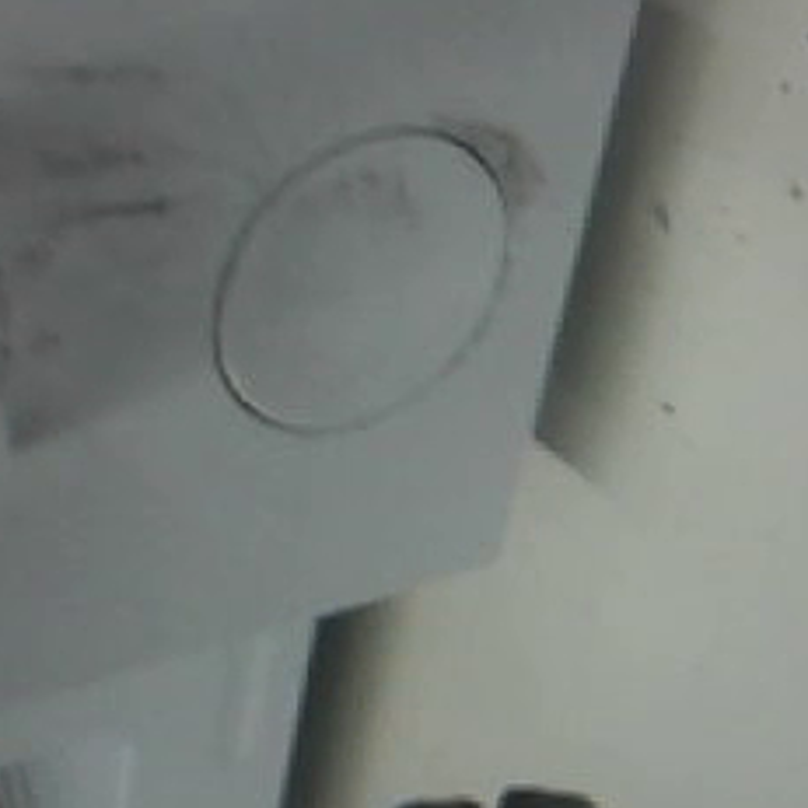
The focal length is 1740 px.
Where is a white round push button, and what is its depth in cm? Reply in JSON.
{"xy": [365, 271], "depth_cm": 17.9}
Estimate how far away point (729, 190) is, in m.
0.20
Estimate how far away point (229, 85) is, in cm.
15.7
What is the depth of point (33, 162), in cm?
14.9
